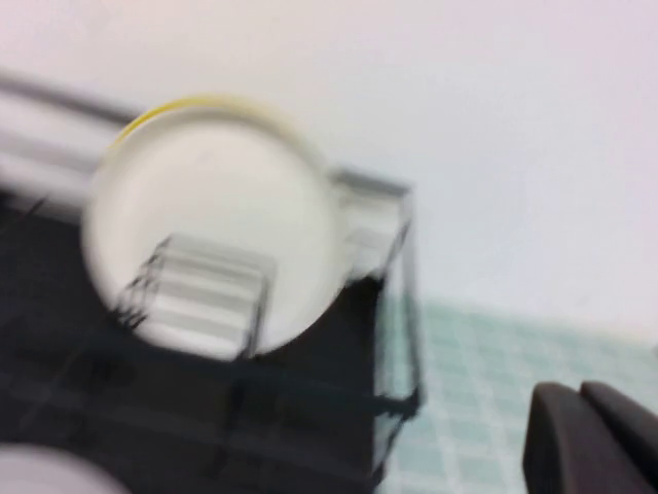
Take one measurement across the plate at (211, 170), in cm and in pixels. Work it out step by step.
Actual span ≈ 18.6 cm
Edges: (95, 179), (347, 255)
Span in pixels = √((347 − 95)² + (255 − 179)²) = 263 px
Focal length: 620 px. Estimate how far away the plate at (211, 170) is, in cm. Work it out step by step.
Depth = focal length × actual span / span in pixels = 620 × 18.6 / 263 = 43.8 cm
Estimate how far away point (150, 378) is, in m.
0.453
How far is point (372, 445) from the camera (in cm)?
44.6
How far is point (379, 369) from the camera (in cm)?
51.5
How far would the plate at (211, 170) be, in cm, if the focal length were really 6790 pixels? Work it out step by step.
Depth = focal length × actual span / span in pixels = 6790 × 18.6 / 263 = 480.2 cm
